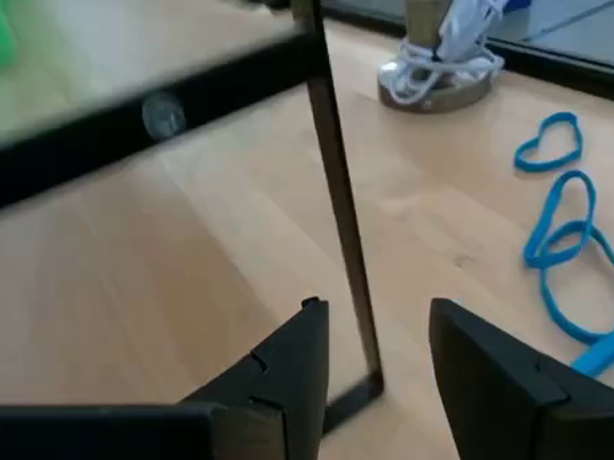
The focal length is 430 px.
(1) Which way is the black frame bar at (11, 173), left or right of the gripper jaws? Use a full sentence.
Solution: Horizontally, the black frame bar at (11, 173) is offset from the gripper to the left.
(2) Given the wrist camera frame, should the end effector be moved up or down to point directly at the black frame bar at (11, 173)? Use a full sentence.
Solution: Per the wrist feed, pointing the jaws at the black frame bar at (11, 173) needs a move up.
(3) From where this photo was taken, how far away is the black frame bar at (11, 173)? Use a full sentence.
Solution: From the viewpoint of this photo, the black frame bar at (11, 173) is 7.1 centimeters away.
